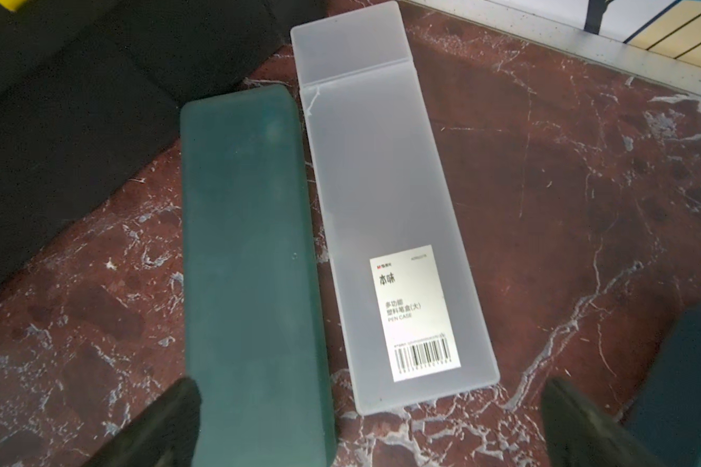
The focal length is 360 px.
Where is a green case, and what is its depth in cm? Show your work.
Pixel: (251, 306)
Edges: (185, 294), (318, 291)
Apparent size = √((318 - 185)² + (294 - 291)²) = 133 px
Actual size ≈ 7.1 cm
Distance = focal length · actual size / apparent size = 360 · 7.1 / 133 = 19.2 cm
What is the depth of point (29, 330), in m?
0.22
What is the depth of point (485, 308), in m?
0.20
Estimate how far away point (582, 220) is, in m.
0.21
